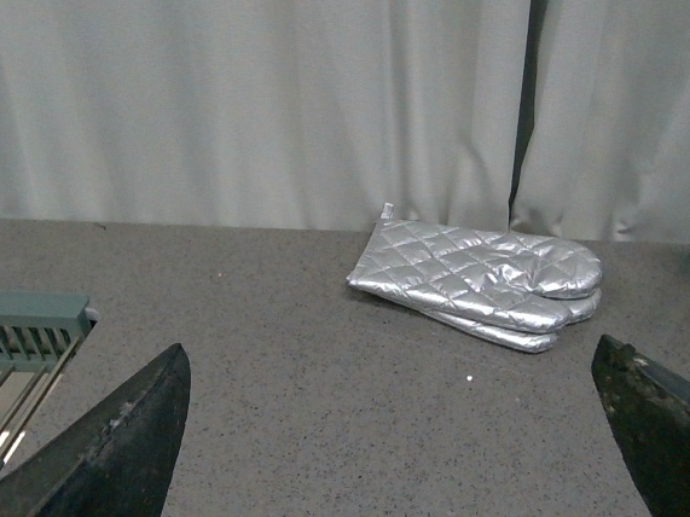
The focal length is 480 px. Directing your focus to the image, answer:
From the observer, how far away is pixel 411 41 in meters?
0.524

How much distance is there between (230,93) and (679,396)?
1.858 feet

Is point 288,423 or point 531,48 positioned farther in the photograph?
point 531,48

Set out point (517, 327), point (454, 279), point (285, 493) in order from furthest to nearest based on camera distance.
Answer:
point (454, 279), point (517, 327), point (285, 493)

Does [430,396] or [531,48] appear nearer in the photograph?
[430,396]

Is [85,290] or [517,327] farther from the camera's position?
[85,290]

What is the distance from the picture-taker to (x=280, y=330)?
486 millimetres

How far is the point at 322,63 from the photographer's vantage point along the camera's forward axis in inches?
21.32

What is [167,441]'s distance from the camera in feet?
0.283

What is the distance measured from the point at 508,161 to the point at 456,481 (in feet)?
1.256

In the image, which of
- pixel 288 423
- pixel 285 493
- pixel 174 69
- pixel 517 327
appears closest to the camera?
pixel 285 493

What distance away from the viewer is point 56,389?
0.422m

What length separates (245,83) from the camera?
1.834 ft

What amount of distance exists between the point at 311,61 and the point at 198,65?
129mm

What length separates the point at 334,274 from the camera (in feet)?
1.870

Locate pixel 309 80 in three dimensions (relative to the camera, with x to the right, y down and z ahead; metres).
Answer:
(-0.040, -0.203, 0.552)

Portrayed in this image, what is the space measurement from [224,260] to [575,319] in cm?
39.8

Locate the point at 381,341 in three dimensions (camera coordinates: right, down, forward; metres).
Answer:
(0.036, 0.082, 0.478)

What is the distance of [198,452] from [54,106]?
0.463 meters

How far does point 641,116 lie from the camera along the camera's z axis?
58.0 cm

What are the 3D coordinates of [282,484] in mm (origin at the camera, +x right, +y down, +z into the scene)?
(-46, 165, 347)

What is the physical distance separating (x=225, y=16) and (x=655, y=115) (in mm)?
509

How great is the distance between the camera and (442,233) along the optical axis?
22.71 inches
